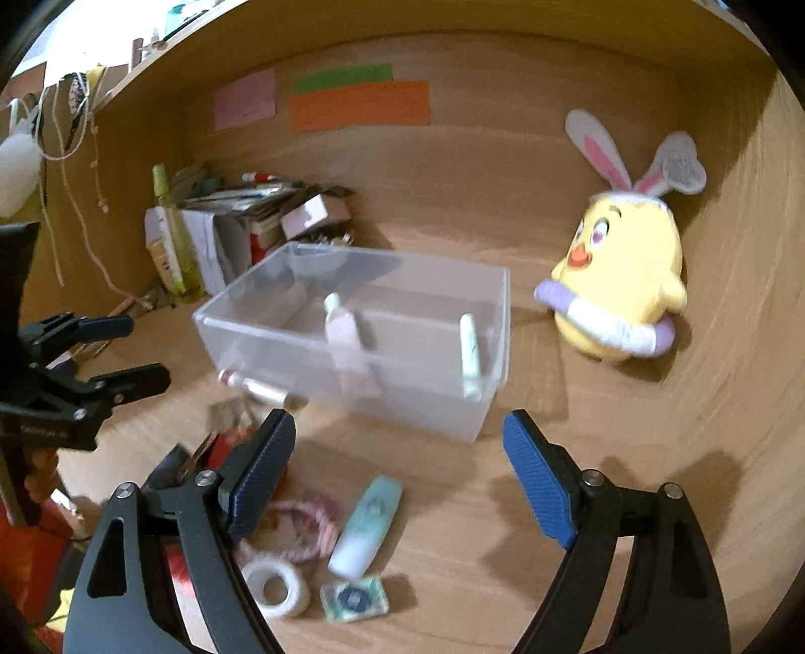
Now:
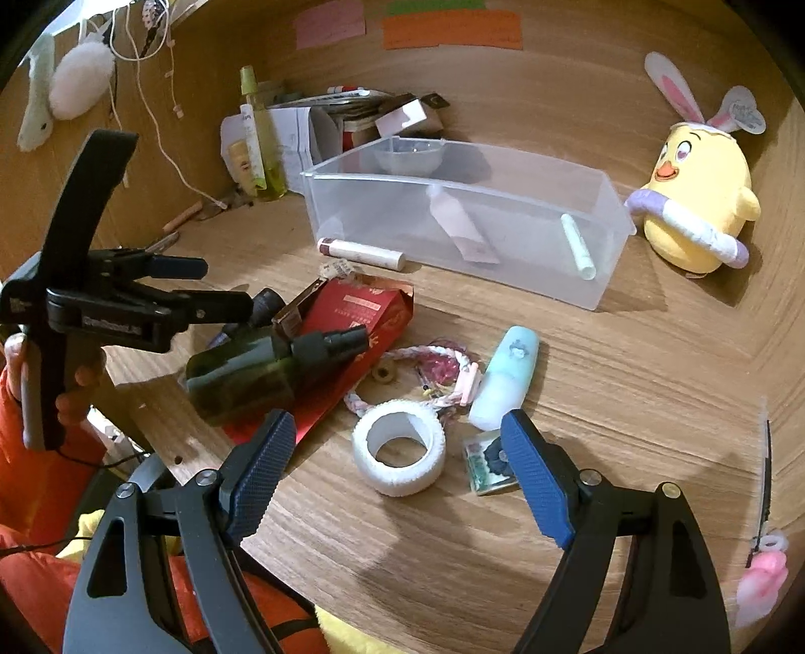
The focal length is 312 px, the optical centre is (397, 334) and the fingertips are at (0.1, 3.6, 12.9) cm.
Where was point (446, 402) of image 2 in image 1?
[310, 553]
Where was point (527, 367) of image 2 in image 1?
[382, 522]
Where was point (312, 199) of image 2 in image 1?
[207, 335]
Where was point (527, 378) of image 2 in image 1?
[382, 531]
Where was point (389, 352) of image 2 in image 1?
[269, 505]
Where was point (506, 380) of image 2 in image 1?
[361, 536]
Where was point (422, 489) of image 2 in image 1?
[286, 621]
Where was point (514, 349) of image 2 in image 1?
[372, 506]
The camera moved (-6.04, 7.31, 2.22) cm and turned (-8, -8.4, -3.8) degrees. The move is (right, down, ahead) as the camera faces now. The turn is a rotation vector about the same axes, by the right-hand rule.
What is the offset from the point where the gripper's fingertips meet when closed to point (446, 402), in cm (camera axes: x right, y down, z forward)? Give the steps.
Match in image 1: (310, 553)
Lens distortion: too large to triangulate
Depth by eye ≈ 15.0 cm
Right of the camera = (x - centre x) · depth / focal length = (446 - 397) · 15.0 / 312 = 2.4 cm
Down from the camera = (y - centre y) · depth / focal length = (402 - 334) · 15.0 / 312 = 3.3 cm
Offset = (right, down, depth) - fingertips = (2.4, 3.3, 15.0) - (0.1, 3.6, 12.9) = (2.3, -0.3, 2.1) cm
Is that point where the fingertips would close? no
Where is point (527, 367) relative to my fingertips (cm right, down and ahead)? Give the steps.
Match in image 1: (382, 522)
Lens distortion: too large to triangulate
Depth by eye ≈ 15.8 cm
Right of the camera ≈ 7.0 cm
Down from the camera ≈ 1.8 cm
Offset = (right, down, depth) - fingertips = (7.0, 1.8, 15.8) - (0.1, 3.6, 12.9) = (6.9, -1.8, 2.9) cm
Is that point where the fingertips would close? no
